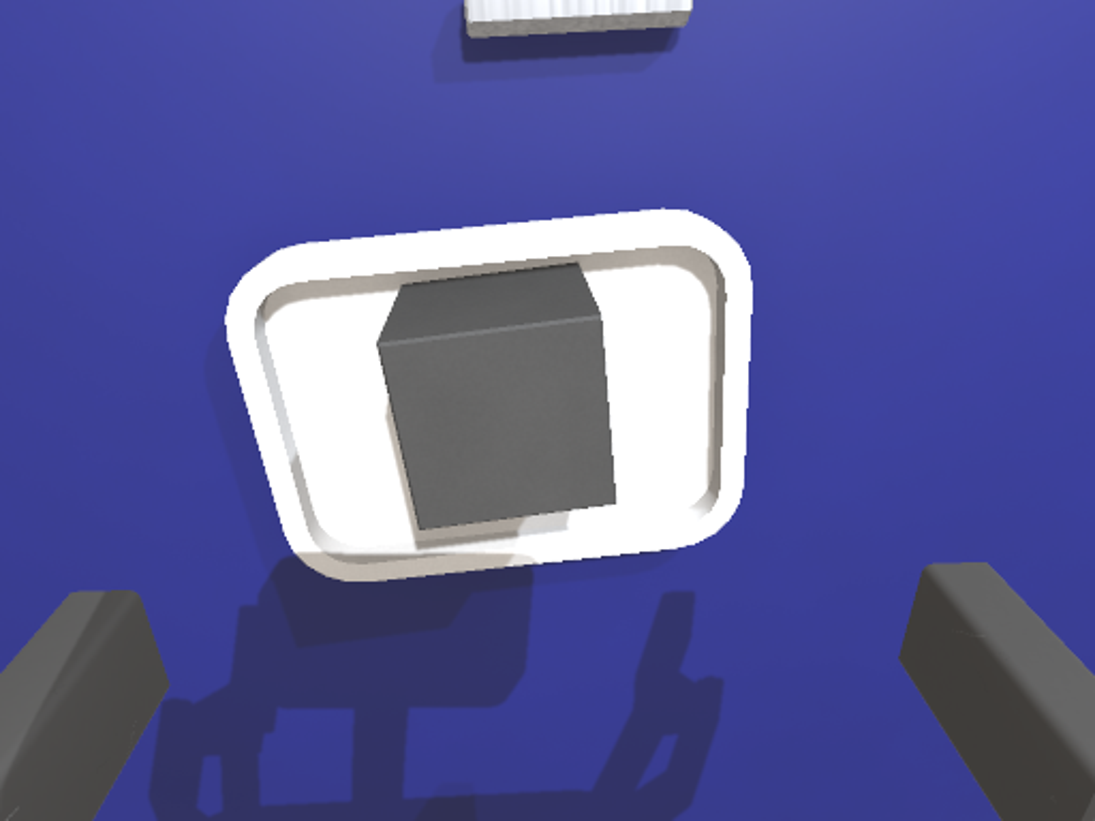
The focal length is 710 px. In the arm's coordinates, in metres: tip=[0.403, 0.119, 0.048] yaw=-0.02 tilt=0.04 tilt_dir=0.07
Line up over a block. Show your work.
Block: at (499, 394)
Spot straight below the gripper: (525, 478)
Offset right in the image: about -0.003 m
Offset up in the image: about 0.017 m
Image right, in the arm's axes = (cos(yaw), sin(yaw)) = (cos(-0.02), sin(-0.02)) = (1.000, -0.020)
Image up, in the arm's axes = (-sin(yaw), cos(yaw)) = (0.020, 1.000)
Move = offset right * image right + offset up * image up = -0.003 * (1.000, -0.020) + 0.017 * (0.020, 1.000) = (-0.003, 0.017) m
Target = tip + move = (0.403, 0.119) + (-0.003, 0.017) = (0.400, 0.136) m
Distance to move = sqrt((-0.003)^2 + 0.017^2) = 0.017 m
Already lined up (within 0.02 m)? 0.017 < 0.02, so yes
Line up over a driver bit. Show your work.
Driver bit: at (569, 16)
Spot straight below the gripper: (525, 478)
Offset right in the image: about 0.011 m
Offset up in the image: about 0.076 m
Image right, in the arm's axes = (cos(yaw), sin(yaw)) = (cos(-0.02), sin(-0.02)) = (1.000, -0.020)
Image up, in the arm's axes = (-sin(yaw), cos(yaw)) = (0.020, 1.000)
Move = offset right * image right + offset up * image up = 0.011 * (1.000, -0.020) + 0.076 * (0.020, 1.000) = (0.013, 0.076) m
Target = tip + move = (0.403, 0.119) + (0.013, 0.076) = (0.416, 0.195) m
Distance to move = sqrt(0.013^2 + 0.076^2) = 0.077 m
Already lined up (within 0.02 m)? 0.077 >= 0.02, so no
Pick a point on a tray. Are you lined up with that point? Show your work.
Tray: at (349, 426)
Spot straight below the gripper: (525, 478)
Offset right in the image: about -0.039 m
Offset up in the image: about -0.006 m, ignoring height (the point only appears above the landing spot because of the viewpoint)
Image right, in the arm's axes = (cos(yaw), sin(yaw)) = (cos(-0.02), sin(-0.02)) = (1.000, -0.020)
Image up, in the arm's axes = (-sin(yaw), cos(yaw)) = (0.020, 1.000)
Move = offset right * image right + offset up * image up = -0.039 * (1.000, -0.020) + (-0.006) * (0.020, 1.000) = (-0.039, -0.005) m
Target = tip + move = (0.403, 0.119) + (-0.039, -0.005) = (0.364, 0.114) m
Distance to move = sqrt((-0.039)^2 + (-0.005)^2) = 0.039 m
Lined up (within 0.02 m)? 0.039 >= 0.02, so no
